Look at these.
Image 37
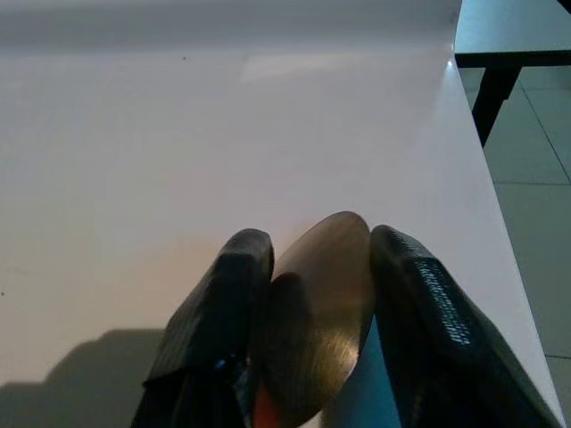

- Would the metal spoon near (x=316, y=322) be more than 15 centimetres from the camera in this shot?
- no
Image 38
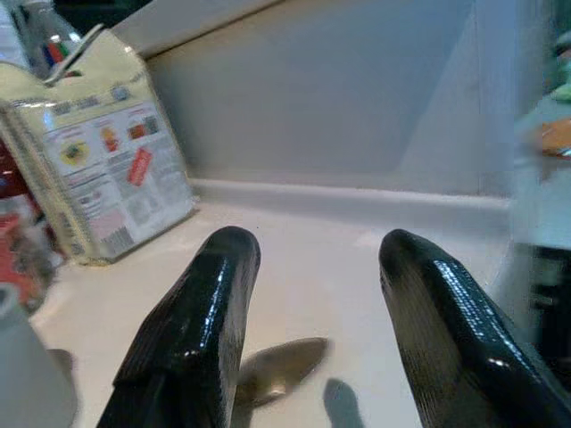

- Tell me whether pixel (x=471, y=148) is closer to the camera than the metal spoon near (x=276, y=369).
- no
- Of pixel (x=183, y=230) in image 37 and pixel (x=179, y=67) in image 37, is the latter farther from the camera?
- yes
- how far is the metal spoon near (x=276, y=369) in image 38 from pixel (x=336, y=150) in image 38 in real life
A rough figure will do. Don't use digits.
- twenty centimetres
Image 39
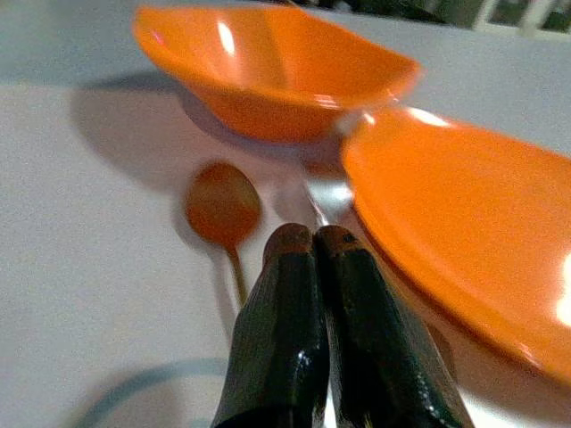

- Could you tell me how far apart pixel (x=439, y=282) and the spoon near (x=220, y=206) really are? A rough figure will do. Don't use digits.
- eleven centimetres
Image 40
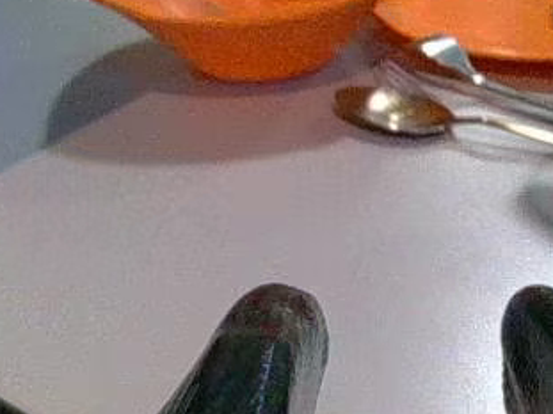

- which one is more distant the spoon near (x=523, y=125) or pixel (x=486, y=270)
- the spoon near (x=523, y=125)
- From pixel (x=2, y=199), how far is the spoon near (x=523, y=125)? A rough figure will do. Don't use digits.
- twenty-five centimetres
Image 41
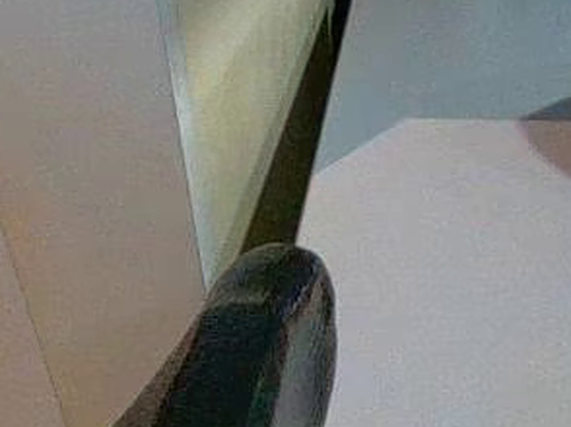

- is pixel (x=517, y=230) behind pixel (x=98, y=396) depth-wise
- no
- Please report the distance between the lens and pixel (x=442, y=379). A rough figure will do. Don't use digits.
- twenty-eight centimetres
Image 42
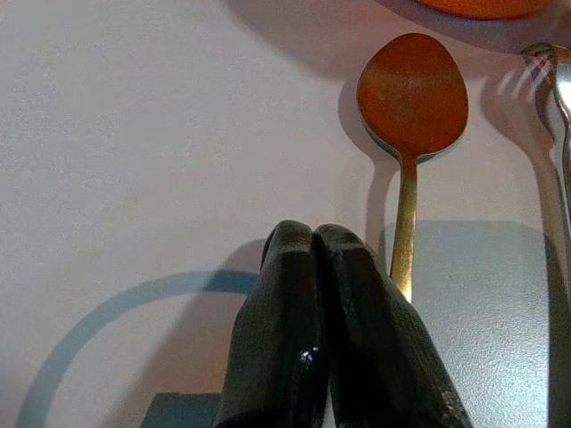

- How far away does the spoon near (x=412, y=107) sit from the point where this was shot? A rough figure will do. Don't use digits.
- thirteen centimetres
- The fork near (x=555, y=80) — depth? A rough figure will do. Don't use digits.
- fourteen centimetres
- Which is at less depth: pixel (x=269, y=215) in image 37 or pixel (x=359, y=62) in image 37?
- pixel (x=269, y=215) in image 37
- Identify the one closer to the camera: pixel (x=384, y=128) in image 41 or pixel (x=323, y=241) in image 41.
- pixel (x=323, y=241) in image 41
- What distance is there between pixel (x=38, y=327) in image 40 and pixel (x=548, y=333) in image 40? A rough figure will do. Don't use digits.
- twenty-two centimetres
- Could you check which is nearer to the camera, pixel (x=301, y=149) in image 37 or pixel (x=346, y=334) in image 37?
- pixel (x=346, y=334) in image 37
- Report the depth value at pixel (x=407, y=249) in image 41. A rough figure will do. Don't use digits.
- thirty-six centimetres
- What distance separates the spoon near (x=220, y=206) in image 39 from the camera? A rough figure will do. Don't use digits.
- eighteen centimetres
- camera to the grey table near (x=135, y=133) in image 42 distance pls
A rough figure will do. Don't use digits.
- twelve centimetres
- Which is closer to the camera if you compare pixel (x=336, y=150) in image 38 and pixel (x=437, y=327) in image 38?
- pixel (x=437, y=327) in image 38
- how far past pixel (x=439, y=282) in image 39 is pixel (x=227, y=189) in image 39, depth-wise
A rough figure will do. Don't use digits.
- three centimetres
